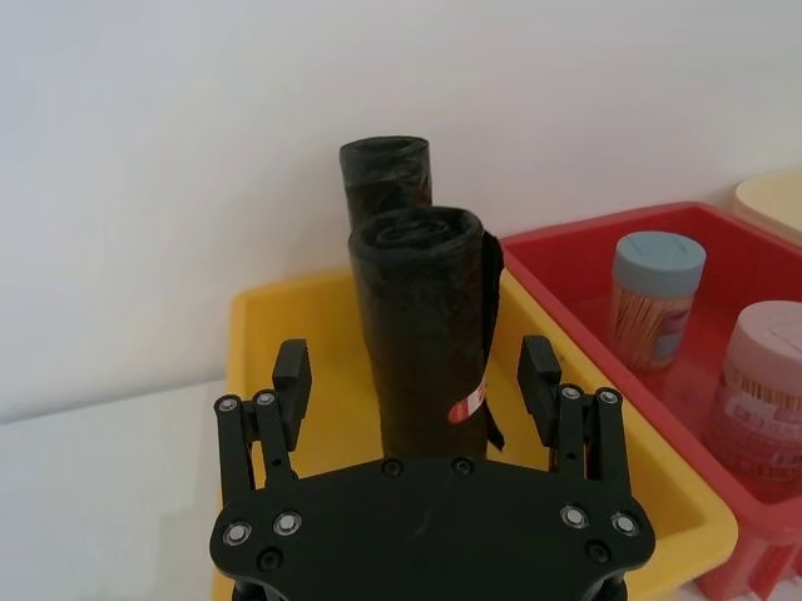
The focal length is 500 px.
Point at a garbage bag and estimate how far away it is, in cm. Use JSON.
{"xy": [419, 339], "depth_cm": 16.6}
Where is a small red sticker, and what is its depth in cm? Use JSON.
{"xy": [468, 403], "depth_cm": 18.9}
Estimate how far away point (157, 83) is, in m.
0.27
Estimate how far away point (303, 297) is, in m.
0.33
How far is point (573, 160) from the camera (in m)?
0.36
